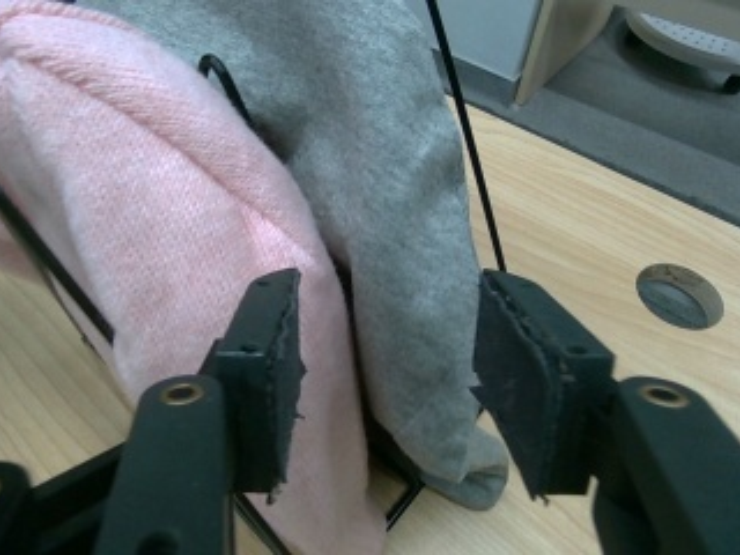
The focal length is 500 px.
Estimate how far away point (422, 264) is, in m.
0.129
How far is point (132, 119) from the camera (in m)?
0.110
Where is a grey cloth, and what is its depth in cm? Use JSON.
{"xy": [327, 61], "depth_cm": 13.1}
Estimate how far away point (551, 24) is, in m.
1.269
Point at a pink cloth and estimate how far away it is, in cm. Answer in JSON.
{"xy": [52, 102], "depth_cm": 10.4}
